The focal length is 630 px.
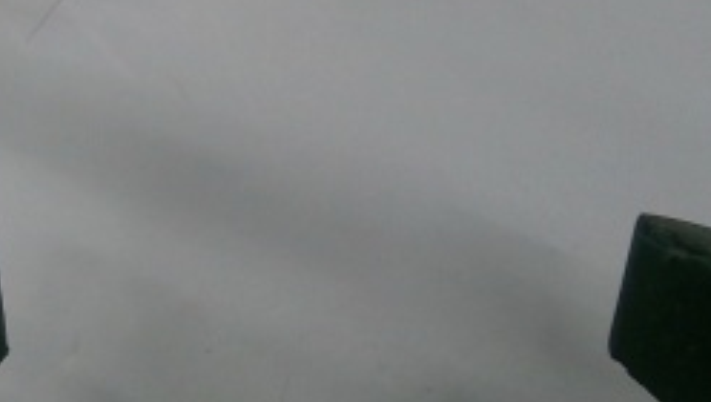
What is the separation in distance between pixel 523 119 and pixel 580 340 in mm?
52

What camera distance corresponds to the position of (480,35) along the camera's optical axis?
0.16 m

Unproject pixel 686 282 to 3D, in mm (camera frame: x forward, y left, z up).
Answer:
(83, -40, -10)

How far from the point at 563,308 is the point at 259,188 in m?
0.07

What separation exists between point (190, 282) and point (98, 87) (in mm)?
55

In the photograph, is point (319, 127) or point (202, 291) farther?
point (319, 127)

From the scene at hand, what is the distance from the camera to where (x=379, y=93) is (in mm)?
151

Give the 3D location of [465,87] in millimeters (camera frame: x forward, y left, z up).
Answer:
(155, -25, 27)

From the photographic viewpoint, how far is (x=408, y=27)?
0.16 m

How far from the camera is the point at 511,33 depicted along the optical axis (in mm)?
166

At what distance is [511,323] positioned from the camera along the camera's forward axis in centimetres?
12.8

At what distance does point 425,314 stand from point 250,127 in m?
0.06

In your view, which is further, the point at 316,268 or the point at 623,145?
the point at 623,145

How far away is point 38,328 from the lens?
111 mm

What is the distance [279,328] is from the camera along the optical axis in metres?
0.12

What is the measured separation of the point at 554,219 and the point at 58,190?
10.6cm

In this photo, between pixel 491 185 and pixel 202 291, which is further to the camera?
pixel 491 185

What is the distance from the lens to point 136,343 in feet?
0.37

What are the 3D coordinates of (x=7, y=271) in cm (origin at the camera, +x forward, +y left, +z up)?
(11.5, 7.0, -1.4)

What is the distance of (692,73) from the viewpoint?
0.17m

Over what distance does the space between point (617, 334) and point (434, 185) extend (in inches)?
2.16
